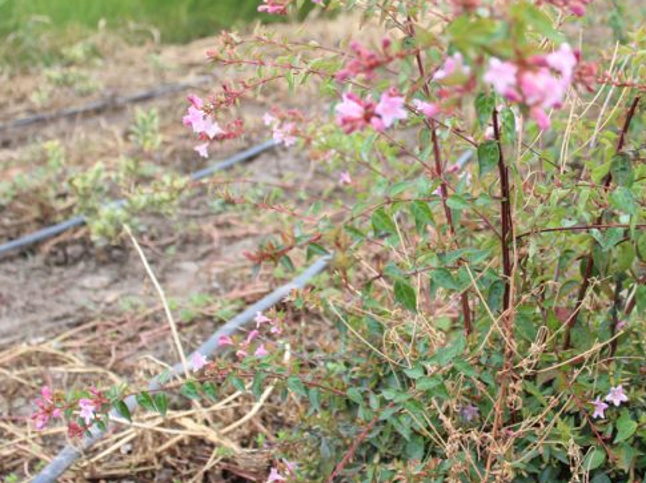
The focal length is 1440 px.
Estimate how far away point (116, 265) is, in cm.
251.9
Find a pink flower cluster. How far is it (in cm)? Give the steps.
Position in the image: (534, 81)
Edge pixels: (486, 83), (572, 76)
Apparent size = √((572 − 486)² + (83 − 76)²) = 86 px
Physical size ≈ 6.0 cm
Distance = focal length × physical size ÷ apparent size = 1440 × 6.0 ÷ 86 = 100.5 cm
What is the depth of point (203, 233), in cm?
266.2
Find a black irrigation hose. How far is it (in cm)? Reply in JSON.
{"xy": [61, 113], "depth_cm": 345.2}
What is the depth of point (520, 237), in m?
1.453
